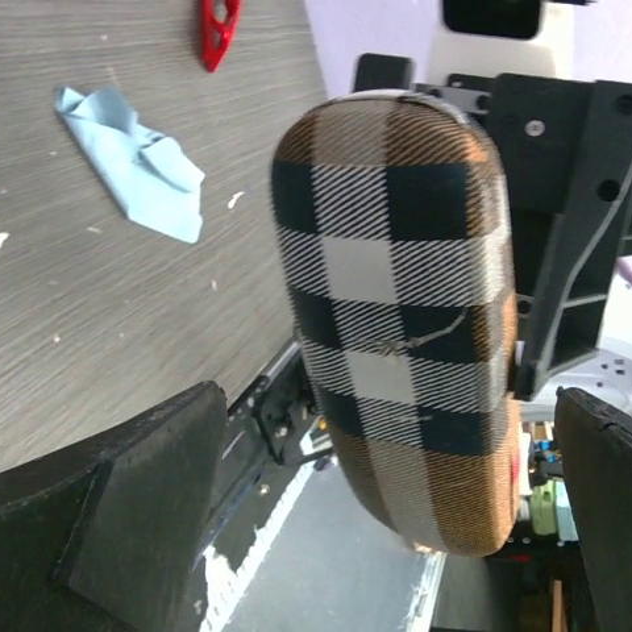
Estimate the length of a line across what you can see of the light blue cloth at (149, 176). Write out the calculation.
Actual size ~ 13.6 cm
Endpoints: (74, 89), (199, 233)
Size in the image = sqrt((199 - 74)**2 + (233 - 89)**2) = 191 px
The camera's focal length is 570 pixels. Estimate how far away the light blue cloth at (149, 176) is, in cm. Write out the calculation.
Depth = focal length * actual size / size in the image = 570 * 13.6 / 191 = 40.6 cm
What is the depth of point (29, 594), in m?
0.069
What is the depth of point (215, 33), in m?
0.483
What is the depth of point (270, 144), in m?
0.591
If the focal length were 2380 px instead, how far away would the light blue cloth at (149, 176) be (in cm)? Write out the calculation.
Depth = focal length * actual size / size in the image = 2380 * 13.6 / 191 = 169.5 cm
